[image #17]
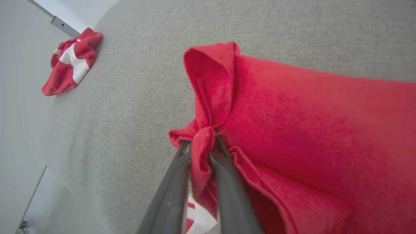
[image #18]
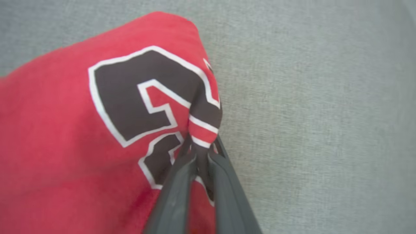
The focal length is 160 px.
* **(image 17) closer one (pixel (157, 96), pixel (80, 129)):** pixel (157, 96)
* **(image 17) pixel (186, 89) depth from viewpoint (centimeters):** 16.2
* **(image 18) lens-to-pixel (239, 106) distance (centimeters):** 13.2
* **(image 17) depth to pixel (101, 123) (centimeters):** 22.6
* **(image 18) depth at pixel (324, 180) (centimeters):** 14.0
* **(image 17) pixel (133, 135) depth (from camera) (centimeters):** 18.5
